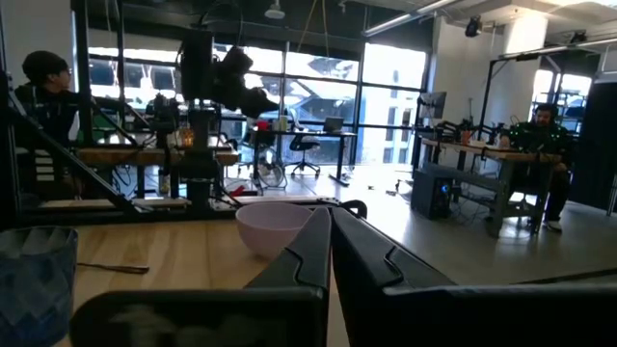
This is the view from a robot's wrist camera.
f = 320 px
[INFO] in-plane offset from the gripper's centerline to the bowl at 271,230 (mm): 70 left, 216 down
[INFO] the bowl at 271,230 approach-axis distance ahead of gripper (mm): 352
